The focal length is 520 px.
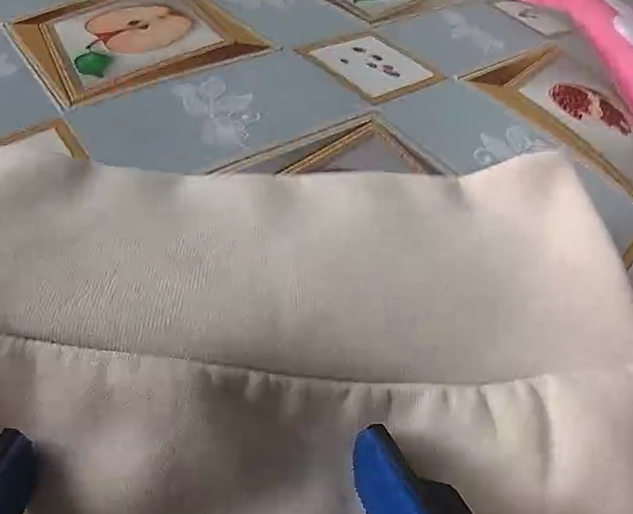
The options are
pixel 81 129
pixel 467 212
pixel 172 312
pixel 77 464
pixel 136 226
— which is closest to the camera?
pixel 77 464

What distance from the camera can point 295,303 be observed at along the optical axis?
0.135 m

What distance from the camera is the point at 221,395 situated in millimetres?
106

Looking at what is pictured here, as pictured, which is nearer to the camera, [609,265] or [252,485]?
[252,485]

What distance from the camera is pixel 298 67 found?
27.8cm

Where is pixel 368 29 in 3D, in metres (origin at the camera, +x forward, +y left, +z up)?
(0.325, -0.041, 0.153)

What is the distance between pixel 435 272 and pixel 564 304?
4.6 cm

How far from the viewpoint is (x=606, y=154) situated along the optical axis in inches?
10.21

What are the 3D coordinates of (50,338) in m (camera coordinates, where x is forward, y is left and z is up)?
(0.106, 0.061, -0.019)

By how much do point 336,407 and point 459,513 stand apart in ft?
0.139

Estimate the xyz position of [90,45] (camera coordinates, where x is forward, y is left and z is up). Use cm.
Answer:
(26.6, 12.6, 13.0)

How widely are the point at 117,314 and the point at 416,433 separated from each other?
0.078 metres

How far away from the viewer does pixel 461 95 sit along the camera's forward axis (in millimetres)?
281

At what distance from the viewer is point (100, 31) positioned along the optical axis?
27.8 centimetres

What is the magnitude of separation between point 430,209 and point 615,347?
0.255 ft

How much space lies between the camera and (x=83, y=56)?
0.257 m

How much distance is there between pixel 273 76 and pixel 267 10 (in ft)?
0.305

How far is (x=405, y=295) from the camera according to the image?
0.484ft

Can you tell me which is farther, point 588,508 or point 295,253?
point 295,253

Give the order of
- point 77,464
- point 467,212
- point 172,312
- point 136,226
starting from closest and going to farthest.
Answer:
point 77,464 < point 172,312 < point 136,226 < point 467,212

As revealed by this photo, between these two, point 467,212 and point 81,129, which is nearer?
point 467,212

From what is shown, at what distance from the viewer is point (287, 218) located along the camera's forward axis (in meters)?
0.160

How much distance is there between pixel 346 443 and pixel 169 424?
42 mm
